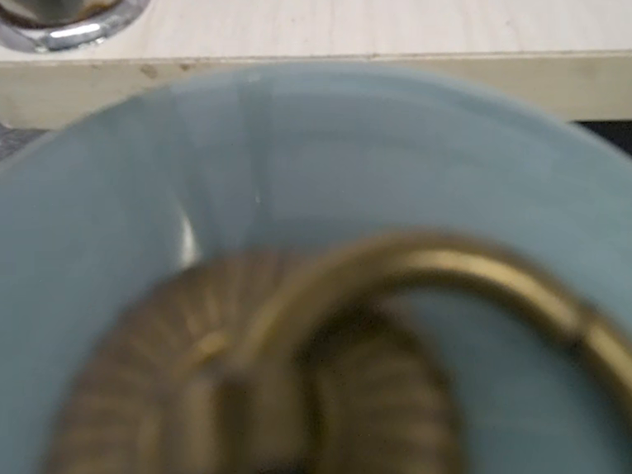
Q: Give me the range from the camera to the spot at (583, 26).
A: 9.8 centimeters
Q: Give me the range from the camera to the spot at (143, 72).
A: 9.9 centimeters
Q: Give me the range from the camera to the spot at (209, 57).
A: 9.8 centimeters
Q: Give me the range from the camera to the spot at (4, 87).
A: 10.2 centimeters
